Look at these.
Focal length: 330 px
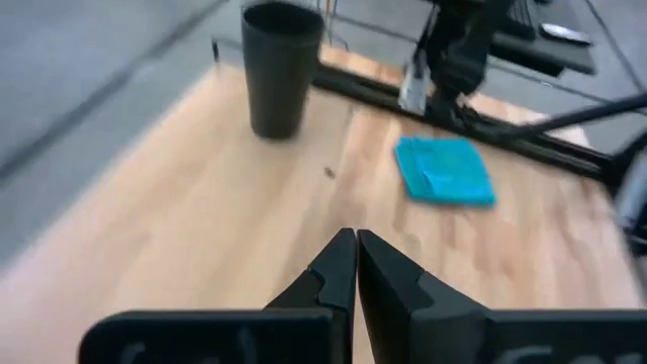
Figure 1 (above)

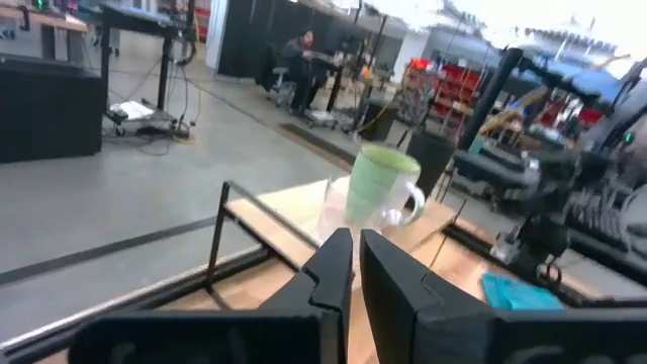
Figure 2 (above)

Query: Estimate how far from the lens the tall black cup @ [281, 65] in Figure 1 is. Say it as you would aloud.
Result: twenty-nine centimetres
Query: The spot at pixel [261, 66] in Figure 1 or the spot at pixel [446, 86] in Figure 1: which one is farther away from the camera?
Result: the spot at pixel [446, 86] in Figure 1
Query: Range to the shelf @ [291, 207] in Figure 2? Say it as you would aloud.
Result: fifty centimetres
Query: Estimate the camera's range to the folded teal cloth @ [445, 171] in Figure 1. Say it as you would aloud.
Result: fifty-nine centimetres
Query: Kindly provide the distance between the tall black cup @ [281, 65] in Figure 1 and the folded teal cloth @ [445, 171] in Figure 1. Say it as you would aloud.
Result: forty centimetres
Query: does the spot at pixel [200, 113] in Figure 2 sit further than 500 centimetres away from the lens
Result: nope
